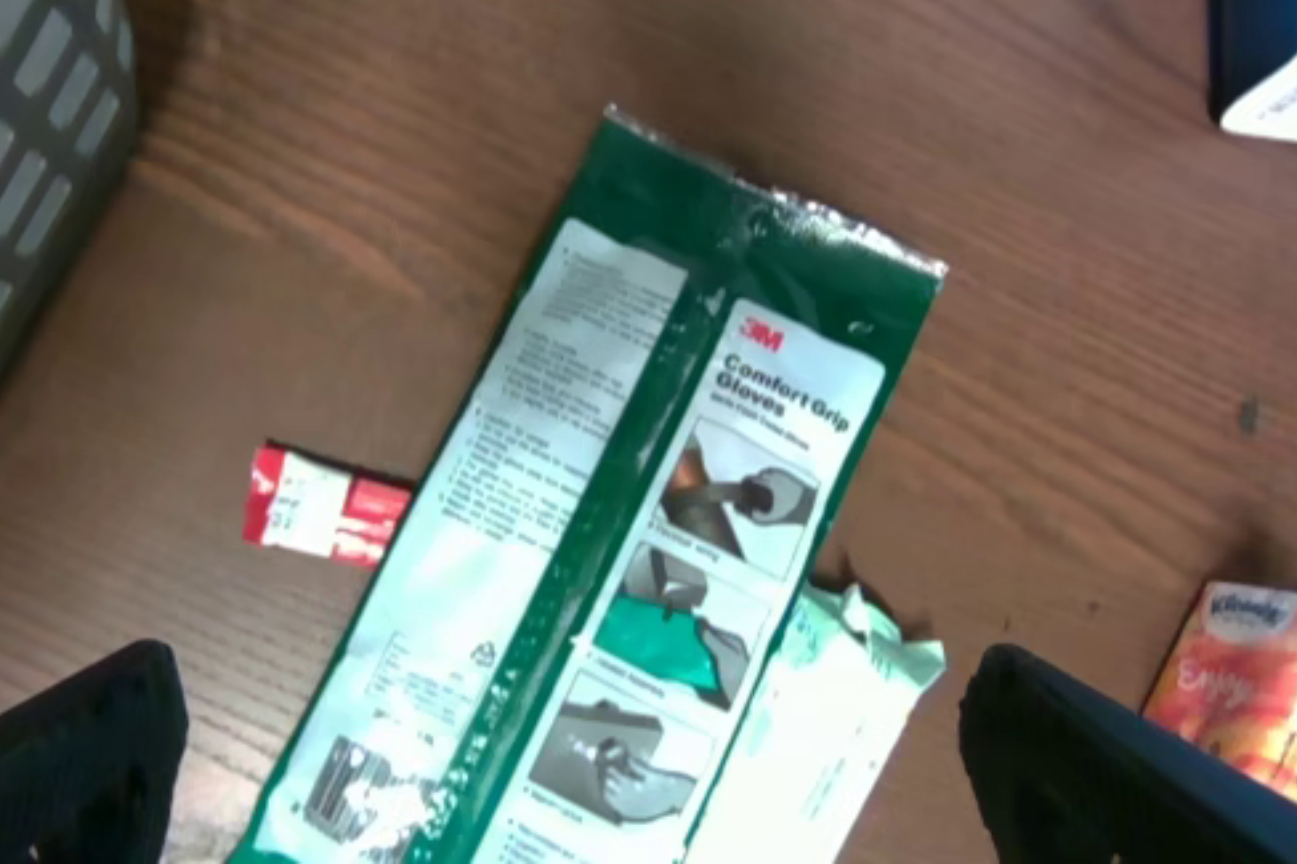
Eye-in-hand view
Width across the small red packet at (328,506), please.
3.3cm

